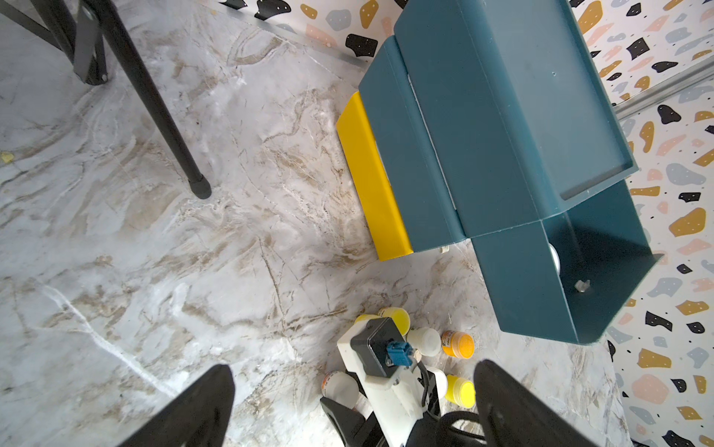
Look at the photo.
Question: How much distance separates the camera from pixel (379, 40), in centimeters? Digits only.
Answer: 42.8

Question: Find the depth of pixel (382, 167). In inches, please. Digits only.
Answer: 12.0

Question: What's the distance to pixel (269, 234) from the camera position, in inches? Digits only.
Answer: 12.0

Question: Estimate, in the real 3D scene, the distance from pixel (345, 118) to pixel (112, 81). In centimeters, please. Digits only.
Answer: 26.0

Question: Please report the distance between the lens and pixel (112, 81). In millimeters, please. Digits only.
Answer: 270

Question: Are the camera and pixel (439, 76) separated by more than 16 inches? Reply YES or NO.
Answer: NO

